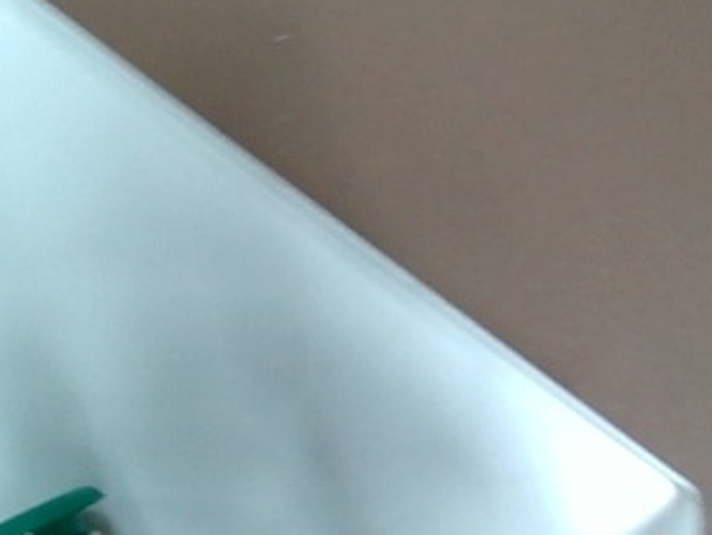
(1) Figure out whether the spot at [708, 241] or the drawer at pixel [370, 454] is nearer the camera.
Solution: The closer one is the drawer at pixel [370, 454].
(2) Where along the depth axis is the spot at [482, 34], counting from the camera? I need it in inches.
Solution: About 13.3 in.
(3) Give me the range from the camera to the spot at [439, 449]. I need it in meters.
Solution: About 0.269 m from the camera.
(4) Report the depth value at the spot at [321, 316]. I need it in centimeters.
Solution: It's about 27.9 cm away.
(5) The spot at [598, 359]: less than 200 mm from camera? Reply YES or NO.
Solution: NO
